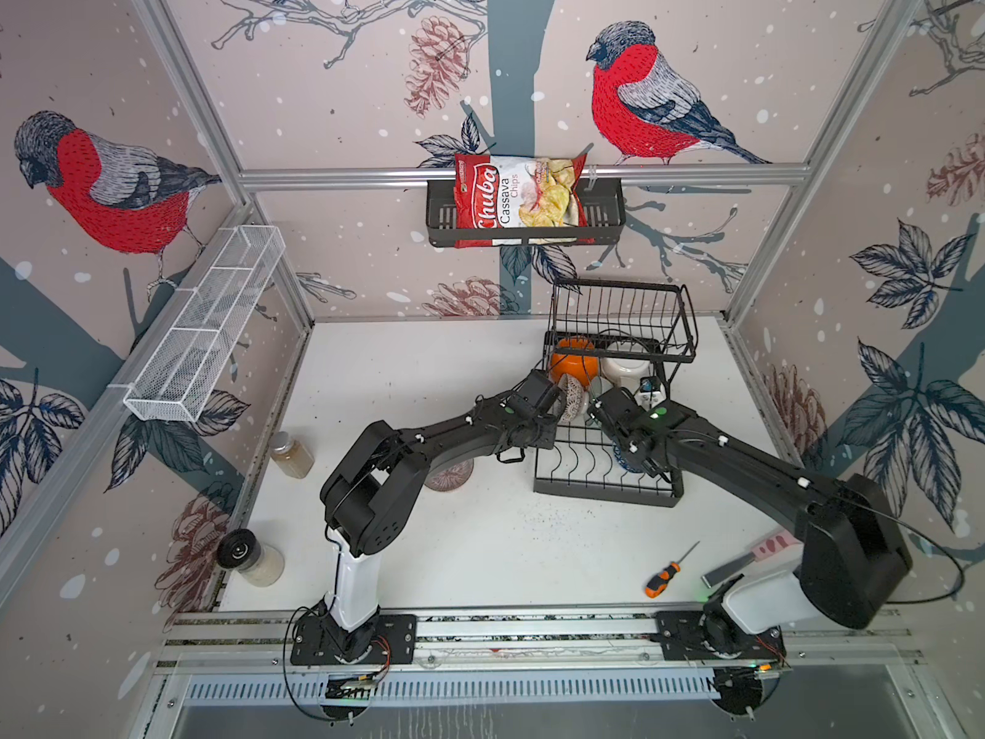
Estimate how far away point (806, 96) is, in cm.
84.5
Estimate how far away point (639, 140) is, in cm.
92.6
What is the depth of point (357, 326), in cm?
123.6
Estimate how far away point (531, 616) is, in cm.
77.9
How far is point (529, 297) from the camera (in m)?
1.229
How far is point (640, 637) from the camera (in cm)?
75.8
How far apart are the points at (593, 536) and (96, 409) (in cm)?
82.4
